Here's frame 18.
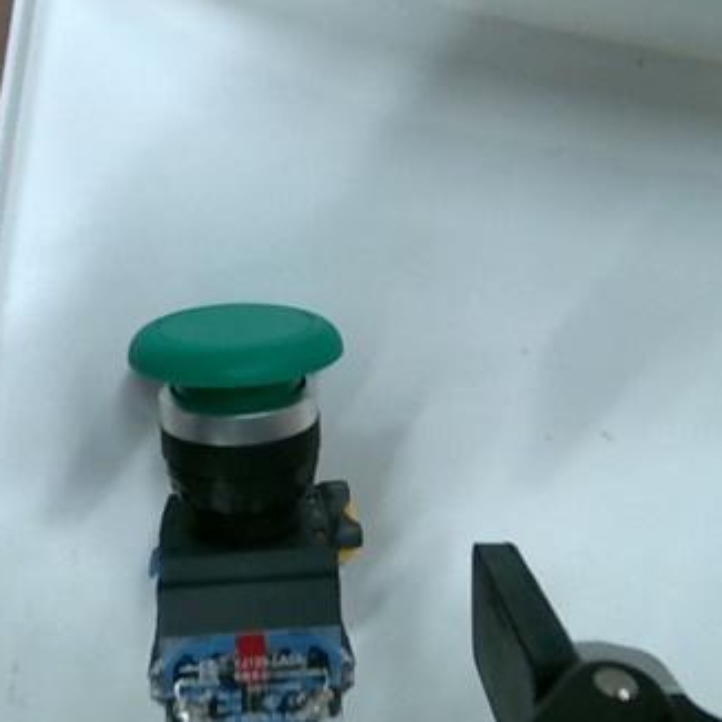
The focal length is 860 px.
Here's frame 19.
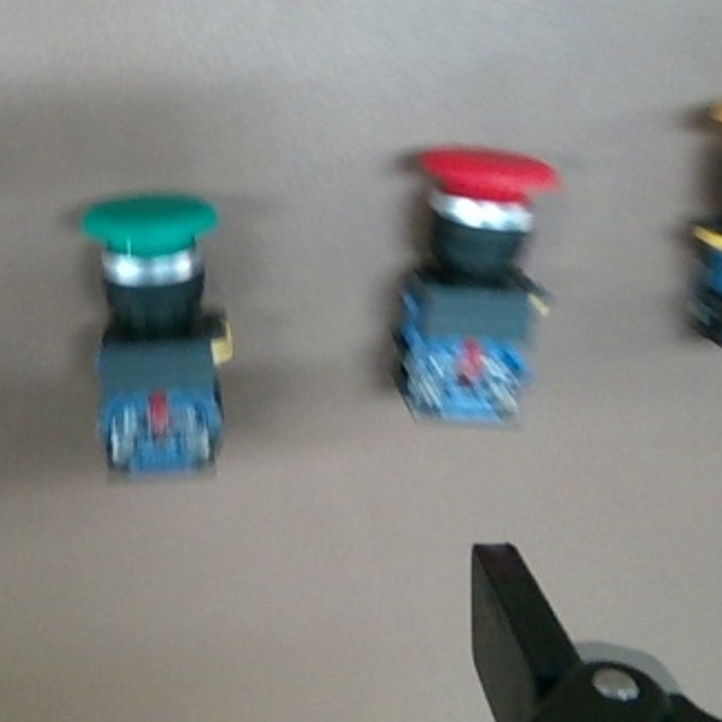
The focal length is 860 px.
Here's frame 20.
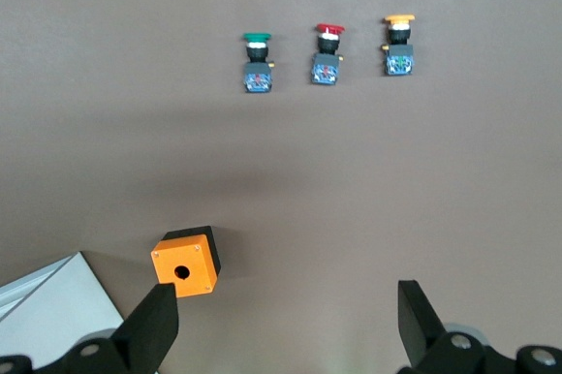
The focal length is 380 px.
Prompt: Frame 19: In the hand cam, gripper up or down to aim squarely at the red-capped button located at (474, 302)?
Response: Up

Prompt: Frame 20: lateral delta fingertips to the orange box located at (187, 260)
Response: 0.161 meters to the left

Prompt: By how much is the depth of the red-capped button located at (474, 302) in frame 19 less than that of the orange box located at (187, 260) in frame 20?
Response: 0.281 meters

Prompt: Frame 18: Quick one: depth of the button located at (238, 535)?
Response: 0.195 meters

